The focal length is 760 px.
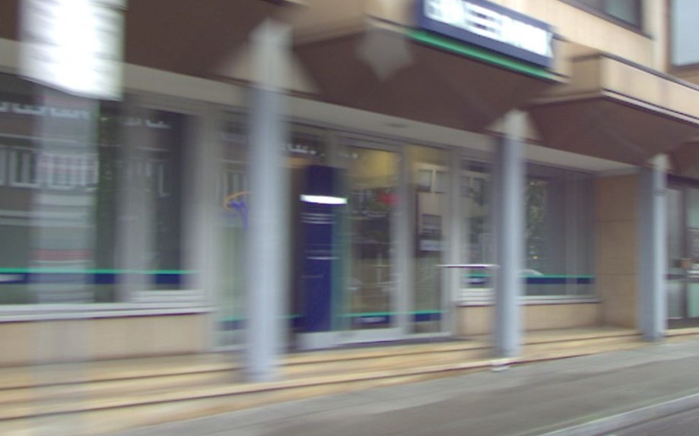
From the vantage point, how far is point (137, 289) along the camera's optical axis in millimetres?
7118

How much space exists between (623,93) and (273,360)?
5255mm

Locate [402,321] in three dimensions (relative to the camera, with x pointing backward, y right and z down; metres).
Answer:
(-9.28, 0.66, 1.24)

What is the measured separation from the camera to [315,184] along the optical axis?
8.16m

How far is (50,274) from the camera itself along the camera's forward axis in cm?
664

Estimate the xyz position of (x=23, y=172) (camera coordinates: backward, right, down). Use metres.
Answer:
(-6.88, -2.93, -0.39)

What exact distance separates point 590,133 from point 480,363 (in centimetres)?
333

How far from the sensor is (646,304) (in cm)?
1153

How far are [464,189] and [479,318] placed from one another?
1.80 meters

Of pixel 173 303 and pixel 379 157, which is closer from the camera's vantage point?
pixel 173 303

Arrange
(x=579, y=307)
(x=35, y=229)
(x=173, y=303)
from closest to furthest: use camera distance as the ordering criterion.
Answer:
(x=35, y=229) → (x=173, y=303) → (x=579, y=307)

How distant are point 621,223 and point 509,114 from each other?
12.5ft

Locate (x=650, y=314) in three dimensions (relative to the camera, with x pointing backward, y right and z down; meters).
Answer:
(-11.47, 4.63, 1.43)

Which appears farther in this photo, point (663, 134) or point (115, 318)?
point (663, 134)

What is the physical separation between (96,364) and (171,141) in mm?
2476

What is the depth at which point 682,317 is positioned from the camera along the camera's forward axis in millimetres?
12246

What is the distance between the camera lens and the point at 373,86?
24.3 ft

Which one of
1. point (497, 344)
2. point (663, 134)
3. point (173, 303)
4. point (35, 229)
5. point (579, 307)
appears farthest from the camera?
point (579, 307)

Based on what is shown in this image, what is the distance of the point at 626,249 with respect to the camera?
11.8 meters

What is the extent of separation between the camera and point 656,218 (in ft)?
37.8

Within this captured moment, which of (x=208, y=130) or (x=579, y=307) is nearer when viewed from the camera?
(x=208, y=130)

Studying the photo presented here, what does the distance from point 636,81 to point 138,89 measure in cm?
586

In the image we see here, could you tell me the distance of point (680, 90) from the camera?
990 centimetres
